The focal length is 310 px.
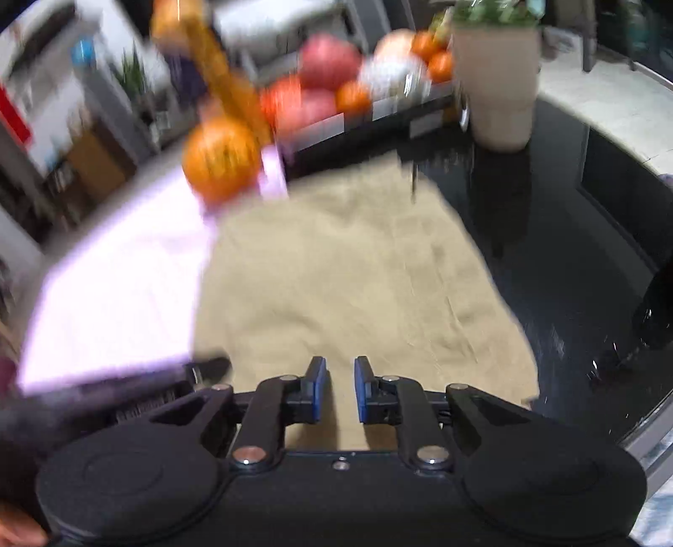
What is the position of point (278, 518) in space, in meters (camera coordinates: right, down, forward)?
(-0.011, 0.038, 0.042)

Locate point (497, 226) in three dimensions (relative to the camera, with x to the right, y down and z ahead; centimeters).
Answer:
(12.6, -5.3, 22.9)

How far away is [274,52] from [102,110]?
4.313 feet

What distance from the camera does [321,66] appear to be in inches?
11.89

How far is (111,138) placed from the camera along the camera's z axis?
161.2cm

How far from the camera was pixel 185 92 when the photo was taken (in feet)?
0.973

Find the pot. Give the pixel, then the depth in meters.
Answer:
[496, 84], 0.215 meters

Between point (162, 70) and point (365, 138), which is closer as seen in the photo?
point (365, 138)

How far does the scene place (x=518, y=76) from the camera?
0.657 feet

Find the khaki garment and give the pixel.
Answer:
(345, 274)

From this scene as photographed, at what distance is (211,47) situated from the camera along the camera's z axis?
26.9 cm

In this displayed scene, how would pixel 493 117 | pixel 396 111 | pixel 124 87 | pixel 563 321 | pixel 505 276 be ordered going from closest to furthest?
1. pixel 563 321
2. pixel 505 276
3. pixel 493 117
4. pixel 396 111
5. pixel 124 87

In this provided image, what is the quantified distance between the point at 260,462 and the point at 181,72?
0.409 metres

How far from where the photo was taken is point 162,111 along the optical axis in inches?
67.27

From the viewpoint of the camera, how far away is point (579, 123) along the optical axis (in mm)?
278

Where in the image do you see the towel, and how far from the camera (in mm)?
(118, 286), 364 mm

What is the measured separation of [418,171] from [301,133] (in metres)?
0.136

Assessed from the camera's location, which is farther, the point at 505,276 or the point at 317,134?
the point at 317,134

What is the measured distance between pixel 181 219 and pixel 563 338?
458 mm

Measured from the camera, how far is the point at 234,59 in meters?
1.573
